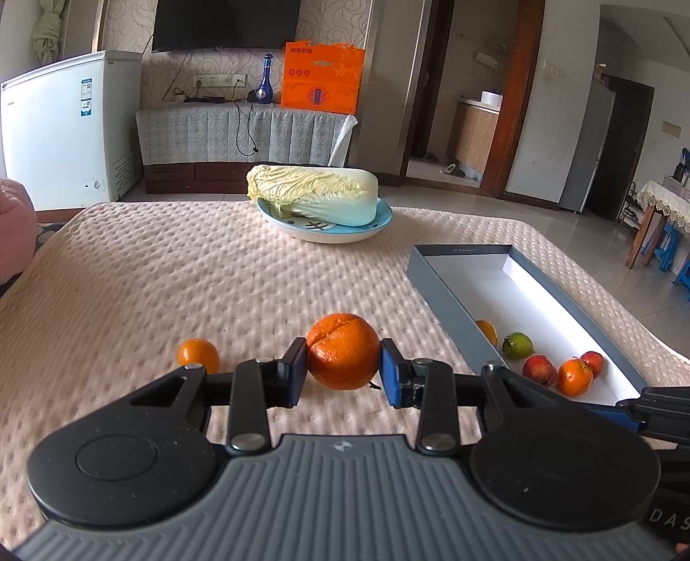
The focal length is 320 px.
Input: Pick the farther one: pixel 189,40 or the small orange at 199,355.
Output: pixel 189,40
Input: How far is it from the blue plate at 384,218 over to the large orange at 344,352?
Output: 14.3 inches
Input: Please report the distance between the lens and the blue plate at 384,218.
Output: 18.6 inches
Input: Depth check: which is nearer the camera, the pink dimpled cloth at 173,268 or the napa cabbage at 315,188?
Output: the pink dimpled cloth
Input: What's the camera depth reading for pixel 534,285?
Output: 15.1 inches
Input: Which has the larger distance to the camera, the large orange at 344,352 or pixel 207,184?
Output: pixel 207,184
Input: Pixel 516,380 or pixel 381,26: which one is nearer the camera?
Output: pixel 516,380
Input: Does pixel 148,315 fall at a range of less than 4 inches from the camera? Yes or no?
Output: no
